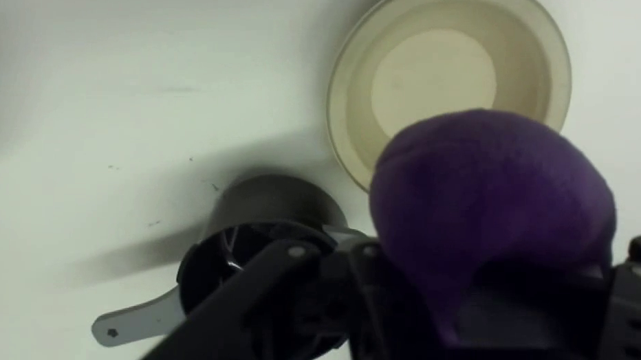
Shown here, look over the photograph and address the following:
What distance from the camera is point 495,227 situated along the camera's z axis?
0.368 ft

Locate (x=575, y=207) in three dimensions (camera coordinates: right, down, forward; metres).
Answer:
(0.057, 0.006, 0.115)

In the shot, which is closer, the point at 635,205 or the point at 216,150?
the point at 216,150

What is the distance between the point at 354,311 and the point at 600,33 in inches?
13.25

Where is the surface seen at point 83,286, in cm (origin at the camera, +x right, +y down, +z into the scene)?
(-19.4, 8.8, 41.1)

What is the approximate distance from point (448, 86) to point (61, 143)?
0.280m

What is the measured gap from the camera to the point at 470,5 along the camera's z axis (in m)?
0.310

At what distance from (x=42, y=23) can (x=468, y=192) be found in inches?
12.62

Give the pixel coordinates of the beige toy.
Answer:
(437, 75)

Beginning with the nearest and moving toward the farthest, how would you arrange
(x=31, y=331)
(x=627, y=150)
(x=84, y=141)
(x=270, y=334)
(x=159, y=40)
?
(x=270, y=334) → (x=159, y=40) → (x=84, y=141) → (x=627, y=150) → (x=31, y=331)

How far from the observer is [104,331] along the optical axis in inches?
15.08

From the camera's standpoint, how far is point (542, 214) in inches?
4.45

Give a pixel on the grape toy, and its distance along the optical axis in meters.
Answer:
(487, 188), 0.111 meters

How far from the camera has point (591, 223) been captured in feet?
0.384

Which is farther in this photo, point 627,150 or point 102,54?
point 627,150

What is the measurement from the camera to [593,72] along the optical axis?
1.182ft

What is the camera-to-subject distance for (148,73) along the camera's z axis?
0.342 meters

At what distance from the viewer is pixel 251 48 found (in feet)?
1.113
